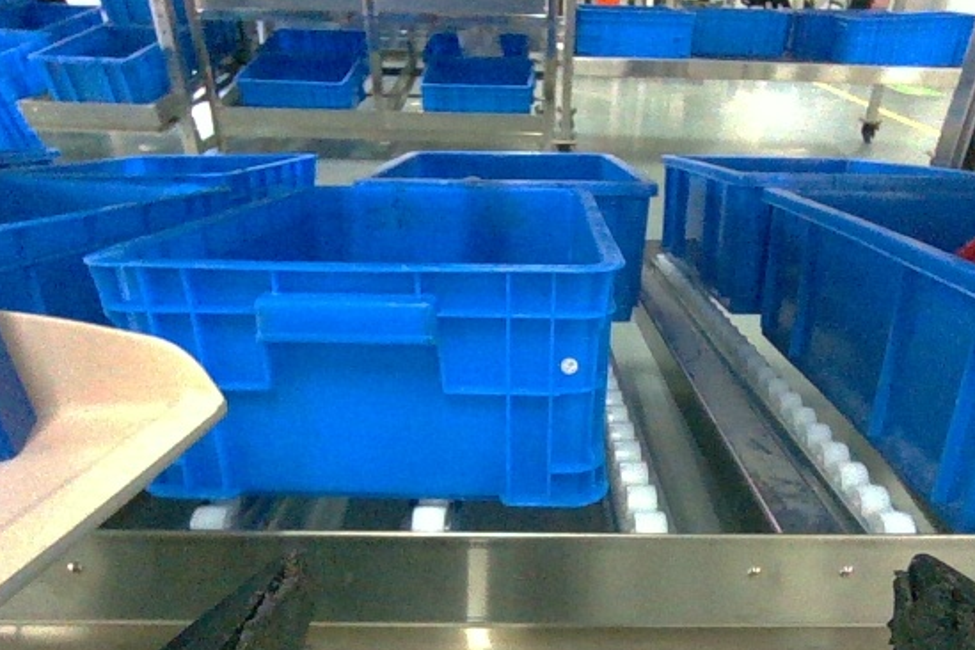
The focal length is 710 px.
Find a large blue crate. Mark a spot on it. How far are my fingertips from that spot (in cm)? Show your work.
Where the fingertips would meet: at (597, 584), depth ≈ 10.1 cm
Large blue crate: at (400, 340), depth ≈ 40.4 cm
Forward = object depth - fingertip depth = 40.4 - 10.1 = 30.3 cm
Right of the fingertips ≈ -8.5 cm
Down from the fingertips ≈ -7.0 cm
Total distance = sqrt(forward^2 + right^2 + down^2) = sqrt(30.3^2 + (-8.5)^2 + (-7.0)^2) = 32.2 cm
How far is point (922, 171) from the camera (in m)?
0.996
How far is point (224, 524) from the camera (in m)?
0.463
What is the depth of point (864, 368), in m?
0.597
